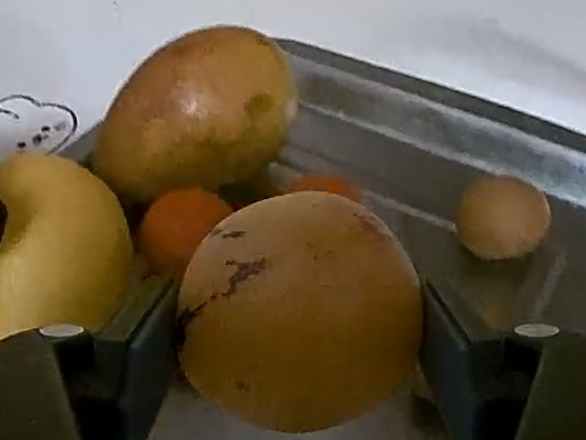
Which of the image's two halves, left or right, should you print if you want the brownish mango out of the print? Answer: right
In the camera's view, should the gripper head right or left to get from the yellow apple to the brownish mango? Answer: right
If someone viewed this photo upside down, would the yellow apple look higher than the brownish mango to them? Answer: yes
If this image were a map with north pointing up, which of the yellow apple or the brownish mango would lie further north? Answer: the brownish mango
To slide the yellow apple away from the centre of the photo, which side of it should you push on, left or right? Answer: right
